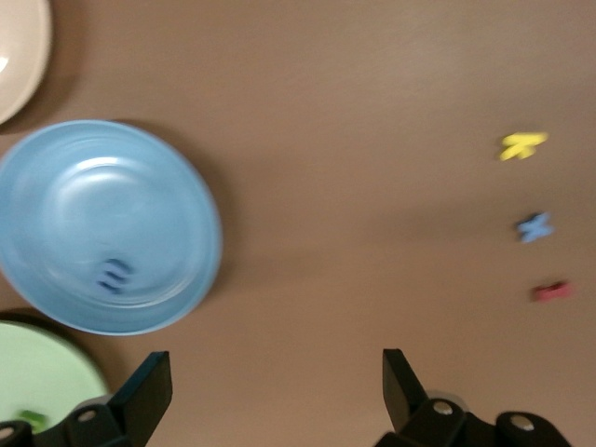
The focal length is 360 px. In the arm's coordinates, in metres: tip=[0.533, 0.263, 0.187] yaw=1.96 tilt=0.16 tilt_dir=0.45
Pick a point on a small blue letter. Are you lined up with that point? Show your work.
Small blue letter: pixel (535, 226)
Spot straight below the gripper: (284, 232)
Gap right in the picture ≈ 0.246 m
Gap up in the picture ≈ 0.002 m
Picture right, in the arm's axes = (cos(yaw), sin(yaw)) = (cos(1.96), sin(1.96)) = (-0.379, 0.925)
Picture up, in the arm's axes = (-sin(yaw), cos(yaw)) = (-0.925, -0.379)
Move = gap right × picture right + gap up × picture up = 0.246 × (-0.379, 0.925) + 0.002 × (-0.925, -0.379) = (-0.095, 0.227) m
Target = tip + move = (0.533, 0.263) + (-0.095, 0.227) = (0.438, 0.490) m
Length of the move = √((-0.095)² + 0.227²) = 0.246 m
Lined up (within 0.02 m)? 0.246 ≥ 0.02, so no
